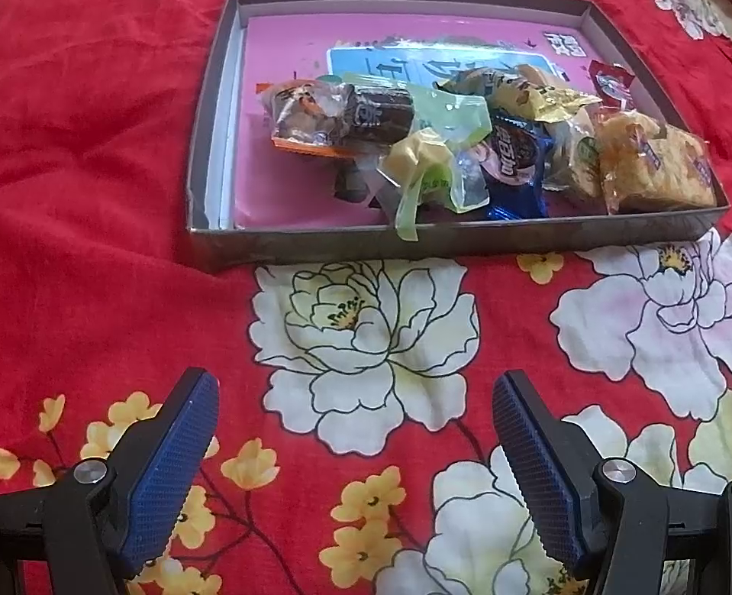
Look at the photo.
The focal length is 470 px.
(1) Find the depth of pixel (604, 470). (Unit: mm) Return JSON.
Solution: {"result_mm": 76}
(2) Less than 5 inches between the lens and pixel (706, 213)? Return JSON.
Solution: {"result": false}
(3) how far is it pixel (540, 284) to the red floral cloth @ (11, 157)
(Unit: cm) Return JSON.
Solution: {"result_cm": 32.9}
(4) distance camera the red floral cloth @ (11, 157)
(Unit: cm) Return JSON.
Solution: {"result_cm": 23.4}
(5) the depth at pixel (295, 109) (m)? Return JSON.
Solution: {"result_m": 0.204}
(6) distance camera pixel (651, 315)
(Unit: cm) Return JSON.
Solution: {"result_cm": 21.9}
